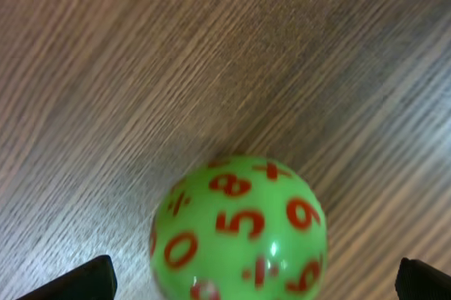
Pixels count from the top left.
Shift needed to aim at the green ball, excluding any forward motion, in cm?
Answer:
Go 0.6 centimeters to the left and 1.8 centimeters up.
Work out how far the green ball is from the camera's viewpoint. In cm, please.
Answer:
About 8.2 centimeters.
